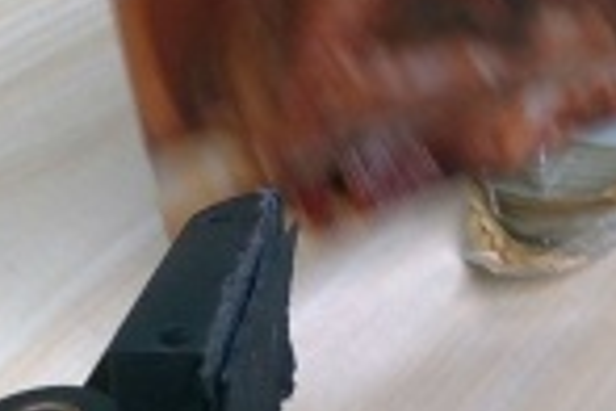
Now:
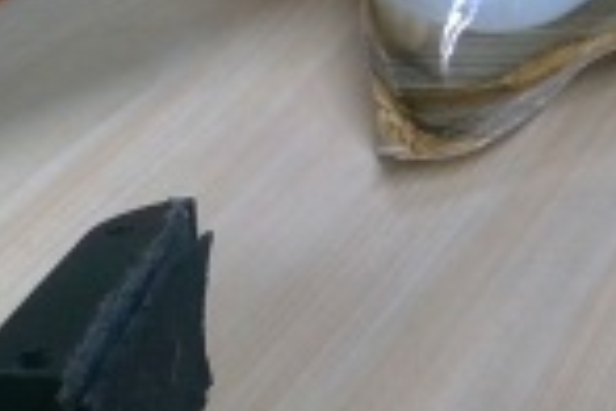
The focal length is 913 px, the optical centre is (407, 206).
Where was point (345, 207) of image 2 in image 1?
[429, 316]
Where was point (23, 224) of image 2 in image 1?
[93, 303]
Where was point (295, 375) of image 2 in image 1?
out of view
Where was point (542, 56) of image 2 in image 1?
out of view
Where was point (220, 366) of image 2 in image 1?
out of view
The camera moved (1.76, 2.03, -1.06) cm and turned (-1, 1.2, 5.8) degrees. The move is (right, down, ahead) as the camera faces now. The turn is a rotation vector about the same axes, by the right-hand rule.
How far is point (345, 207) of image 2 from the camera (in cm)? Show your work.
Match in image 1: (429, 316)
Lens distortion: small
Corrected for the turn = (429, 316) rotated by (1, -1.2, -5.8) degrees = (420, 298)
Parallax in y = 298 − 207 = 91 px
Pixels from centre = 298 − 206 = 92 px
Depth = (focal length × move down − pixels from centre × move ahead) ÷ parallax = (913 × 2.03 − 92 × (-1.06)) ÷ 91 = (1853.39 − (-97.52)) ÷ 91 = 1950.91 ÷ 91 = 21.4 cm
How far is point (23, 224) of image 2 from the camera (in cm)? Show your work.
Match in image 1: (93, 303)
Lens distortion: small
Corrected for the turn = (93, 303) rotated by (1, -1.2, -5.8) degrees = (83, 320)
Parallax in y = 320 − 224 = 96 px
Pixels from centre = 320 − 206 = 114 px
Depth = (focal length × move down − pixels from centre × move ahead) ÷ parallax = (913 × 2.03 − 114 × (-1.06)) ÷ 96 = (1853.39 − (-120.84)) ÷ 96 = 1974.23 ÷ 96 = 20.6 cm
